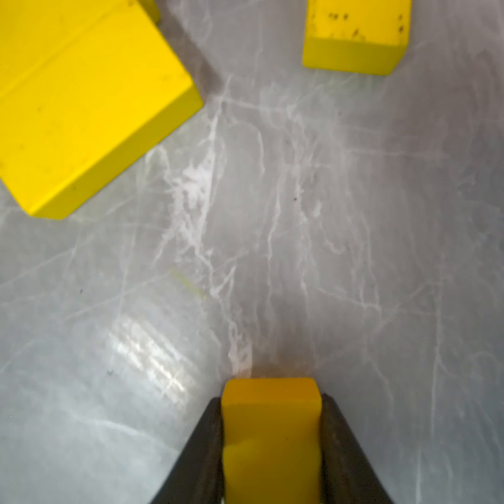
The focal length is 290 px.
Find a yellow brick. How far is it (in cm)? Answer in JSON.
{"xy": [110, 94], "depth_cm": 8.5}
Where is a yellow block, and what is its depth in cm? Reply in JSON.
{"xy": [357, 33], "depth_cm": 8.4}
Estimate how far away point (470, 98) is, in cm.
10.1
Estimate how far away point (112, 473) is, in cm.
10.0
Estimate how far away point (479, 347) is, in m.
0.103
